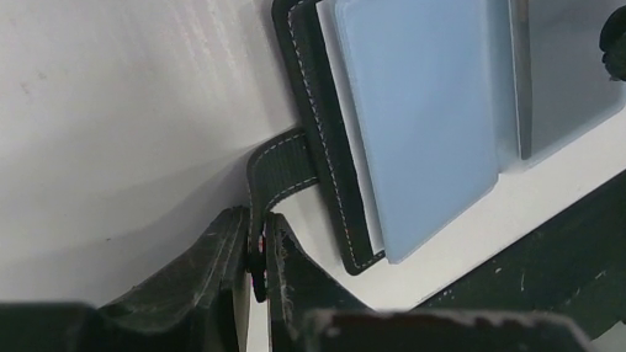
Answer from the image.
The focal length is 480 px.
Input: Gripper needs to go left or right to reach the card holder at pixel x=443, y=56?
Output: right
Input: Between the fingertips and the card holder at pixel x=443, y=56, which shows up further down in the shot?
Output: the fingertips
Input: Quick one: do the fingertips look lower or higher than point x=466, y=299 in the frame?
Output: higher
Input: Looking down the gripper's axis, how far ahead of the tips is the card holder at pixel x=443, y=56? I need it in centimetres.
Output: 3.9 centimetres
